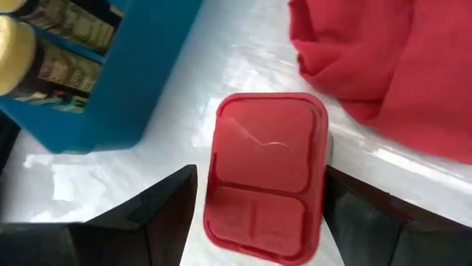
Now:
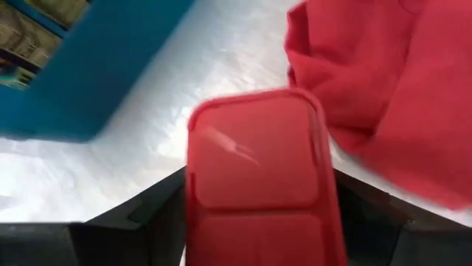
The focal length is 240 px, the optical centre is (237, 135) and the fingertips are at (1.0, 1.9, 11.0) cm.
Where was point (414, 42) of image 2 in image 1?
[418, 7]
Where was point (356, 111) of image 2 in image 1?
[364, 85]
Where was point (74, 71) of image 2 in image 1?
[114, 89]
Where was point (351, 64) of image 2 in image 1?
[356, 42]
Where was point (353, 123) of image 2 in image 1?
[362, 97]
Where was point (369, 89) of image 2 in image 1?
[375, 63]
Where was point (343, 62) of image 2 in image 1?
[348, 41]
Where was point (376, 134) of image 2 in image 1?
[383, 106]
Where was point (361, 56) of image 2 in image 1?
[364, 32]
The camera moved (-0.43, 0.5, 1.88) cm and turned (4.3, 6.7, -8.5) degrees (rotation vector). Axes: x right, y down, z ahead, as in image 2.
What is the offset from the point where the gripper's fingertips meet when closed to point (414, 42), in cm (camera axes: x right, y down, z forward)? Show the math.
In image 1: (418, 7)
Lens distortion: small
With the camera's turn undone = (418, 7) rotated by (-4.3, -6.7, 8.5) degrees = (386, 61)
Parallax in x = 386 - 414 = -28 px
Pixels from centre = 386 - 237 = 149 px
Depth = (focal length × move right - pixels from centre × move ahead) / parallax = (240 × (-0.43) - 149 × 1.88) / (-28) = (-103.2 - 280.12) / (-28) = -383.32 / (-28) = 13.7 cm
Right of the camera ≈ 10.3 cm
Down from the camera ≈ -5.4 cm
From the fingertips = (right, down, depth) - fingertips = (10.3, -5.4, 13.7) - (1.0, 1.9, 11.0) = (9.3, -7.3, 2.7) cm
Would closing now pinch that exact spot? no
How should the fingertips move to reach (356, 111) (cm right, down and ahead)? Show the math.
In image 1: (364, 85)
Lens distortion: small
With the camera's turn undone = (364, 85) rotated by (-4.3, -6.7, 8.5) degrees = (333, 122)
Parallax in x = 333 - 356 = -23 px
Pixels from centre = 333 - 237 = 96 px
Depth = (focal length × move right - pixels from centre × move ahead) / parallax = (240 × (-0.43) - 96 × 1.88) / (-23) = (-103.2 - 180.48) / (-23) = -283.68 / (-23) = 12.3 cm
Right of the camera = (x - centre x) × depth / focal length = (356 - 237) × 12.3 / 240 = 6.1 cm
Down from the camera = (y - centre y) × depth / focal length = (111 - 135) × 12.3 / 240 = -1.2 cm
From the fingertips = (right, down, depth) - fingertips = (6.1, -1.2, 12.3) - (1.0, 1.9, 11.0) = (5.1, -3.1, 1.3) cm
Would closing now pinch that exact spot? no
